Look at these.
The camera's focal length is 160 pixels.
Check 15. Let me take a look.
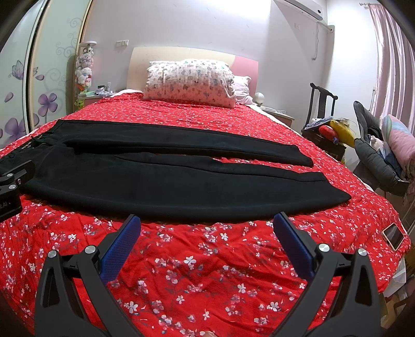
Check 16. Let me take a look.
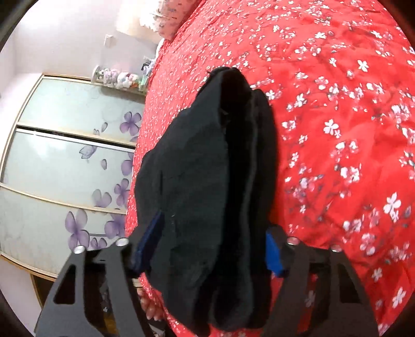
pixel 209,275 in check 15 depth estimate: 4.9 inches
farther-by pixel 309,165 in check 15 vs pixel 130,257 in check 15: 12.9 inches
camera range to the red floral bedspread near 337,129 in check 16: 2.9 inches
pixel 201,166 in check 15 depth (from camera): 12.6 inches
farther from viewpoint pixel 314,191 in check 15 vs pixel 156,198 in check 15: pixel 314,191 in check 15
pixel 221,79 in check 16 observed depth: 4.2 inches
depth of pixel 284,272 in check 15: 5.2 inches
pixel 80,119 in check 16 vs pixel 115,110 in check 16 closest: pixel 80,119 in check 16
